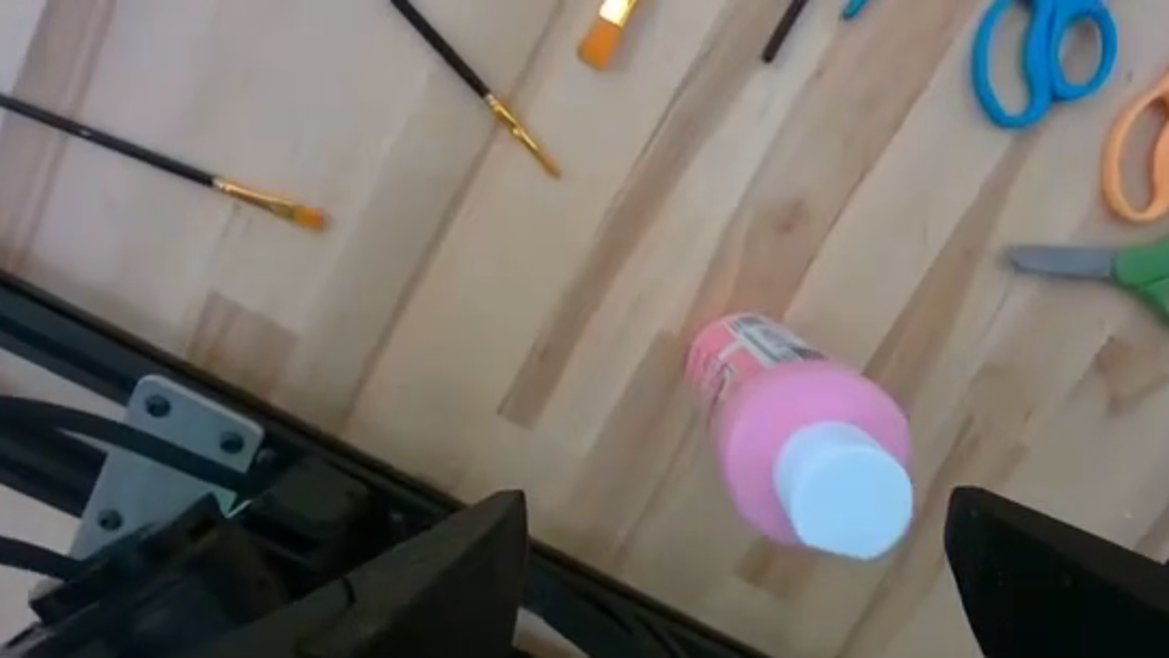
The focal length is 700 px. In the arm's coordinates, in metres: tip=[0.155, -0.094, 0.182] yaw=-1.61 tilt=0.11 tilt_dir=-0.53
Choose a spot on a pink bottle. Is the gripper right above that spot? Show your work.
Pink bottle: pixel (809, 423)
Spot straight below the gripper: (675, 325)
Error right in the picture ≈ 0.025 m
Error up in the picture ≈ -0.002 m
Picture right, in the arm's axes = (cos(yaw), sin(yaw)) = (cos(-1.61), sin(-1.61)) = (-0.039, -0.999)
Picture up, in the arm's axes = (-sin(yaw), cos(yaw)) = (0.999, -0.039)
Move = error right × picture right + error up × picture up = 0.025 × (-0.039, -0.999) + (-0.002) × (0.999, -0.039) = (-0.003, -0.025) m
Target = tip + move = (0.155, -0.094) + (-0.003, -0.025) = (0.152, -0.119) m
Distance to move = √((-0.003)² + (-0.025)²) = 0.025 m
Lined up (within 0.02 m)? 0.025 ≥ 0.02, so no
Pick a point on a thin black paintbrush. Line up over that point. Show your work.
Thin black paintbrush: pixel (277, 206)
Spot straight below the gripper: (675, 325)
Error right in the picture ≈ -0.161 m
Error up in the picture ≈ 0.051 m
Picture right, in the arm's axes = (cos(yaw), sin(yaw)) = (cos(-1.61), sin(-1.61)) = (-0.039, -0.999)
Picture up, in the arm's axes = (-sin(yaw), cos(yaw)) = (0.999, -0.039)
Move = error right × picture right + error up × picture up = -0.161 × (-0.039, -0.999) + 0.051 × (0.999, -0.039) = (0.057, 0.159) m
Target = tip + move = (0.155, -0.094) + (0.057, 0.159) = (0.212, 0.065) m
Distance to move = √(0.057² + 0.159²) = 0.169 m
Lined up before the move (within 0.02 m)? 0.169 ≥ 0.02, so no
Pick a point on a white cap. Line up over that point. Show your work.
White cap: pixel (844, 486)
Spot straight below the gripper: (675, 325)
Error right in the picture ≈ 0.028 m
Error up in the picture ≈ -0.010 m
Picture right, in the arm's axes = (cos(yaw), sin(yaw)) = (cos(-1.61), sin(-1.61)) = (-0.039, -0.999)
Picture up, in the arm's axes = (-sin(yaw), cos(yaw)) = (0.999, -0.039)
Move = error right × picture right + error up × picture up = 0.028 × (-0.039, -0.999) + (-0.010) × (0.999, -0.039) = (-0.011, -0.028) m
Target = tip + move = (0.155, -0.094) + (-0.011, -0.028) = (0.144, -0.122) m
Distance to move = √((-0.011)² + (-0.028)²) = 0.030 m
Lined up before the move (within 0.02 m)? 0.030 ≥ 0.02, so no
